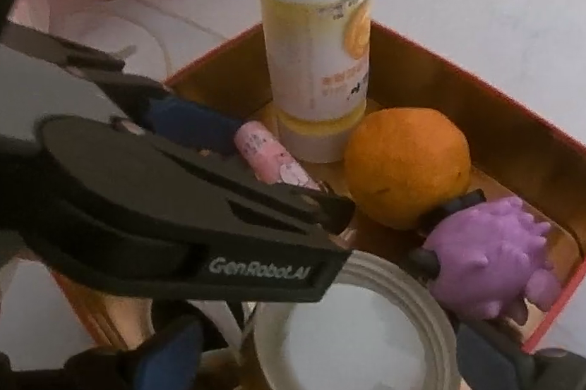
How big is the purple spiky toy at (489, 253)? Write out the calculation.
Real size ≈ 4.2 cm
Opposite edges: (481, 204), (499, 315)
Size in the image = √((499 - 481)² + (315 - 204)²) = 112 px
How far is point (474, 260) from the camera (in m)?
0.179
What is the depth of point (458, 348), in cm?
12.5
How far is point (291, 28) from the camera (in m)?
0.194
